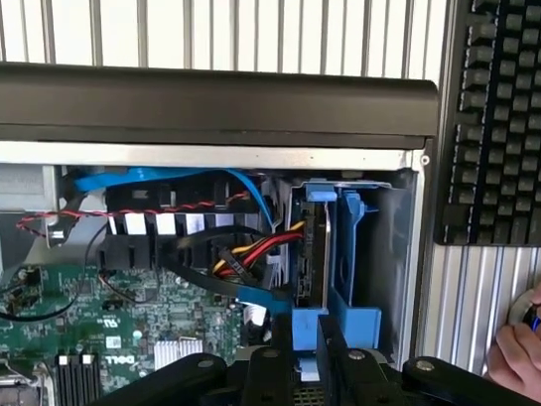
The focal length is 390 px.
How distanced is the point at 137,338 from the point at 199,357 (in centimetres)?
28.8

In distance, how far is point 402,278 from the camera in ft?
0.78

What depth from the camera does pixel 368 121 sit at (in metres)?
0.20

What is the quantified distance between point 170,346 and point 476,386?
32.2 centimetres

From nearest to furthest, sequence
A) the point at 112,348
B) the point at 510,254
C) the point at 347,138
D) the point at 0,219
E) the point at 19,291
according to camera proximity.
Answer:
the point at 347,138 < the point at 0,219 < the point at 19,291 < the point at 112,348 < the point at 510,254

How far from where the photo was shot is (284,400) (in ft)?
0.27

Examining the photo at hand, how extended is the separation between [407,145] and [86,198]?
0.677 feet

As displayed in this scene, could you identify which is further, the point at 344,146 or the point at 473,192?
the point at 473,192

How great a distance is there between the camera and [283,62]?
1.196 feet

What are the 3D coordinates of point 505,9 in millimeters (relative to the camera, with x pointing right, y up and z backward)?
(207, 171, -344)

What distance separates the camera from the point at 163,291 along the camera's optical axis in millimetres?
361

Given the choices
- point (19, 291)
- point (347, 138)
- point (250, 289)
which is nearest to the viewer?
point (250, 289)

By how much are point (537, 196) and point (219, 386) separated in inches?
14.90

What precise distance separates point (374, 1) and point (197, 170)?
262 millimetres

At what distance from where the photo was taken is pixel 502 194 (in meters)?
0.36

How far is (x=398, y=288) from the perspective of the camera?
24.0cm

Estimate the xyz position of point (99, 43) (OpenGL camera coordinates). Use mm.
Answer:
(-150, 141, -349)

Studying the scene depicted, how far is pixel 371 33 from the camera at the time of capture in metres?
0.37

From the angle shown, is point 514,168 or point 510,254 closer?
point 514,168

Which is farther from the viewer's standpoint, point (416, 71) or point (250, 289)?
point (416, 71)

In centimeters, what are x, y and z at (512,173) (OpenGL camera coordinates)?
(22.3, 2.8, -35.6)

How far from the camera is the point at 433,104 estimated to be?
0.20m

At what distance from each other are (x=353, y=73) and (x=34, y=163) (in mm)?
283
